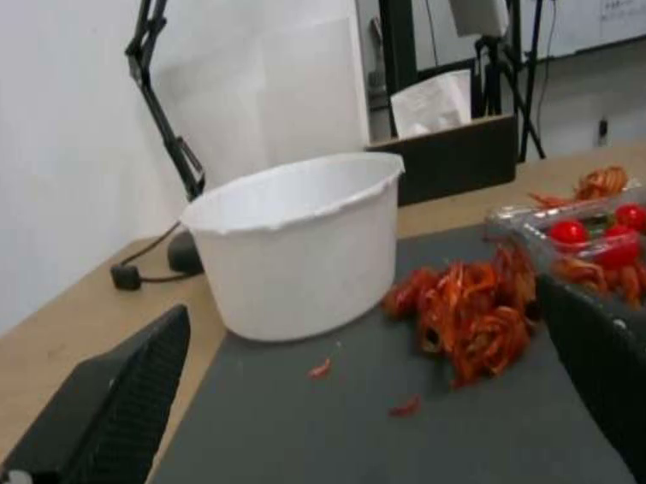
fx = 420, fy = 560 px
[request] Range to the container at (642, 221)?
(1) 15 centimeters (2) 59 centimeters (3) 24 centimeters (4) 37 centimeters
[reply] (4)
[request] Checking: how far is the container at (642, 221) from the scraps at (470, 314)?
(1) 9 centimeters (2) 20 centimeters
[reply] (2)
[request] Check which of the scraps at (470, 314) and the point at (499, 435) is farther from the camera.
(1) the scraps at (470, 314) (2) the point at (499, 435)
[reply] (1)
